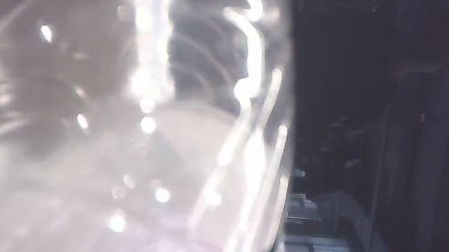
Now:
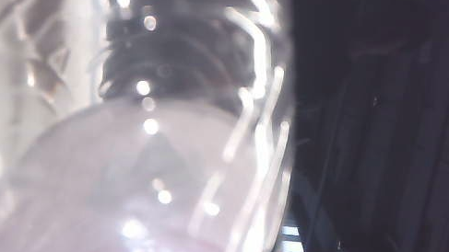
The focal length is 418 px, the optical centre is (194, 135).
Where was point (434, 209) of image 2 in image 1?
out of view
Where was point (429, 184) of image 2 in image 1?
out of view
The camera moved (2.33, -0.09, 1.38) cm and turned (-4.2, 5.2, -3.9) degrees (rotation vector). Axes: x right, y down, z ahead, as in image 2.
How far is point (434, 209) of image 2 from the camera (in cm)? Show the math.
In image 1: out of view, so can't triangulate
Depth by eye ≈ 43.4 cm
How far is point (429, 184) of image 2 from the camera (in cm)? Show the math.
In image 1: out of view, so can't triangulate
Depth by eye ≈ 43.0 cm
